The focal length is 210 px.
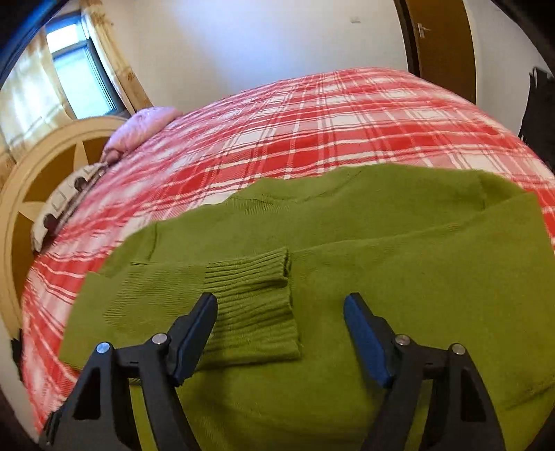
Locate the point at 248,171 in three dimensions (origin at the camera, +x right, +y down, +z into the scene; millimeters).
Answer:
(-39, -84, 253)

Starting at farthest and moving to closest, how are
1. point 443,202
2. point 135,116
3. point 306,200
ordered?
point 135,116
point 306,200
point 443,202

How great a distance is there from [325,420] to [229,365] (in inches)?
2.38

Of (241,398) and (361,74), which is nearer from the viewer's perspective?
(241,398)

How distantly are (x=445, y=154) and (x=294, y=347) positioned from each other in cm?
24.9

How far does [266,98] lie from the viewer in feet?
1.945

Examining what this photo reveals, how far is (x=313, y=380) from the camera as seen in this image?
0.090m

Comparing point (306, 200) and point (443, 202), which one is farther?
point (306, 200)

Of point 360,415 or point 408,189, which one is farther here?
point 408,189

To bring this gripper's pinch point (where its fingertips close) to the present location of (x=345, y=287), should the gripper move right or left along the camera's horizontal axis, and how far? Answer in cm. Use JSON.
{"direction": "right", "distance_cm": 3.6}

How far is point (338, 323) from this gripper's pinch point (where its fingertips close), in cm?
3.9

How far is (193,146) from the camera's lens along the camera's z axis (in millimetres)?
432

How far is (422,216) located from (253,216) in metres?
0.138

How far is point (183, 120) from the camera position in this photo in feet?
2.897

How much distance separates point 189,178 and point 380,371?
0.334 m

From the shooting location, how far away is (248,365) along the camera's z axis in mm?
102

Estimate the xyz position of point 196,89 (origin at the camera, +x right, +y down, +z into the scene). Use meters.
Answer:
(-0.806, -1.457, 1.585)

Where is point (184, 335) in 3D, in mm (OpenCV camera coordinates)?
(-39, 39, 74)

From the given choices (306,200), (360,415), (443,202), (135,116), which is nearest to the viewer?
(360,415)

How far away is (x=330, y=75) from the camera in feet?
2.305

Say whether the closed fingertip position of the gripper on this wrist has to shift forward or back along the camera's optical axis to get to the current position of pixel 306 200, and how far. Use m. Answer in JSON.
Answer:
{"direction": "forward", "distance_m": 0.049}

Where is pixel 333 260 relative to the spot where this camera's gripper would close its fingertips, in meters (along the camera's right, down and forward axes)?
(0.032, -0.024, 0.001)

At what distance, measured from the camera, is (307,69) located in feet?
4.782

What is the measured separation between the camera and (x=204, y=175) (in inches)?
11.44

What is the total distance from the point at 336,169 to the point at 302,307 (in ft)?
0.451

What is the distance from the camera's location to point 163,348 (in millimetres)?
63

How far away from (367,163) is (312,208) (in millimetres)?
90
